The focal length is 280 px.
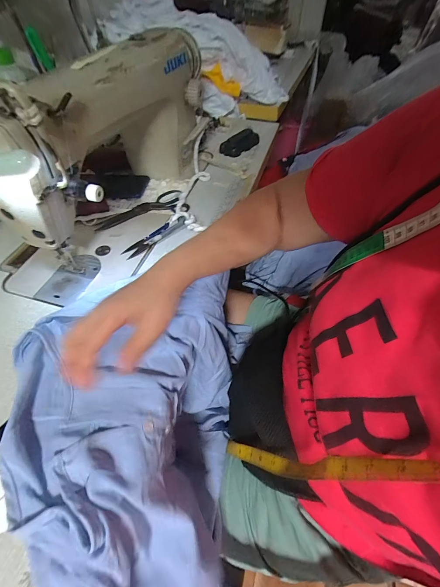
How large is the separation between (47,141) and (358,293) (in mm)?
331

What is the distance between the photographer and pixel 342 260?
29.9 cm

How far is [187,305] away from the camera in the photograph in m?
0.373

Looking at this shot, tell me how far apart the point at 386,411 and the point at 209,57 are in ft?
3.013

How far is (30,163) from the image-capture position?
24.1cm

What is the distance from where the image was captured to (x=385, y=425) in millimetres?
215

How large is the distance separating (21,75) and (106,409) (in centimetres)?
67.4

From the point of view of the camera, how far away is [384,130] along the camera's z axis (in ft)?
0.901

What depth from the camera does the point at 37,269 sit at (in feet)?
1.417

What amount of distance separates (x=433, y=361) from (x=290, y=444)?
20.7cm

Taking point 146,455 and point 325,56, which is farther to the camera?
point 325,56

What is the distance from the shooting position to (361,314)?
0.256 metres

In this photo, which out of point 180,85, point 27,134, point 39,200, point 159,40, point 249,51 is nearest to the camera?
point 27,134

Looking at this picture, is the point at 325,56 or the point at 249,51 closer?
the point at 249,51

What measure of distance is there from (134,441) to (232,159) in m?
0.606

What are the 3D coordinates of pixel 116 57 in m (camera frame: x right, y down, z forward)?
(-0.144, -0.329, 0.398)

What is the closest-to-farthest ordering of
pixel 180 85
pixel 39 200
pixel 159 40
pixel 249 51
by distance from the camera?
pixel 39 200 → pixel 159 40 → pixel 180 85 → pixel 249 51

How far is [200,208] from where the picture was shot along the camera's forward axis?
1.756 feet

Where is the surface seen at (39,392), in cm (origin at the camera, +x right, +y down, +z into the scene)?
(-19.9, 11.0, 31.4)

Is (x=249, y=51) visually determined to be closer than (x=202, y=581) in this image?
No

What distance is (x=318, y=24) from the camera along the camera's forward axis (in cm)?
178.7

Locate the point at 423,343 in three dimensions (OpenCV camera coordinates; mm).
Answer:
(147, 36, 206)
